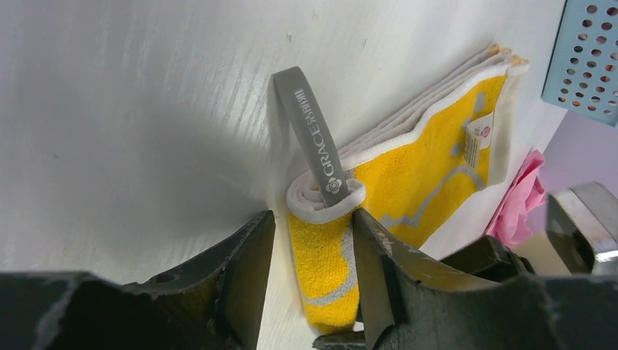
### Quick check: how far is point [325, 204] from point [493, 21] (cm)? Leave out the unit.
19.0

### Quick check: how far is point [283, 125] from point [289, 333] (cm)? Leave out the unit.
15.8

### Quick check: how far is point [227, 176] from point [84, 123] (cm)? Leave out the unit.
5.1

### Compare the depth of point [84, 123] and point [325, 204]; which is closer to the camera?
point [84, 123]

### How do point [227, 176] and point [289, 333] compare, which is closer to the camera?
point [227, 176]

